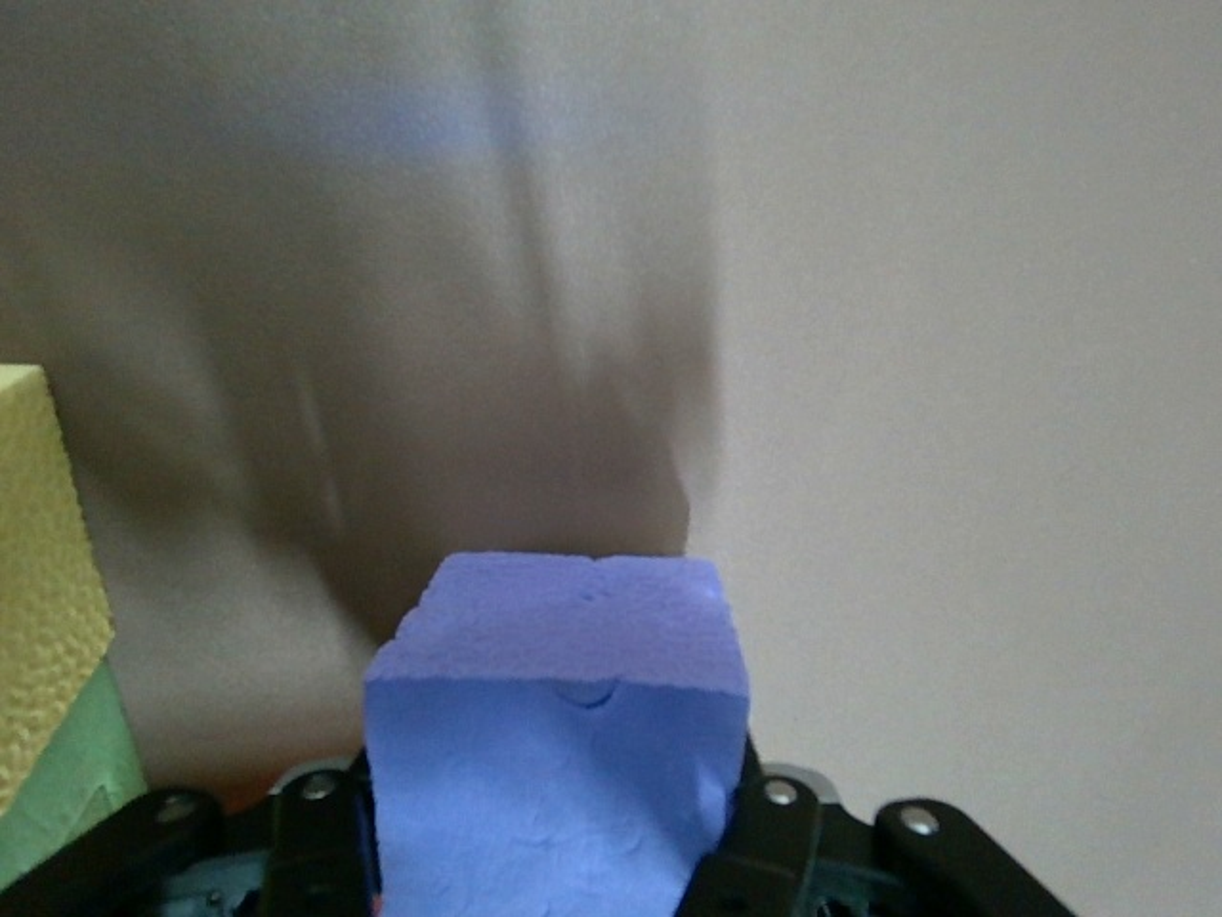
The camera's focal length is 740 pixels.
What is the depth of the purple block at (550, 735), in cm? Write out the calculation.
Physical span ≈ 5.7 cm
Endpoints: (365, 735), (745, 735)
Span in the image = 745 − 365 = 380 px
Depth = focal length × physical span / span in the image = 740 × 5.7 / 380 = 11.1 cm
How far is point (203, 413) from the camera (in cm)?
13.8
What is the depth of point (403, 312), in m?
0.138
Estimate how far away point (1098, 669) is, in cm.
22.4
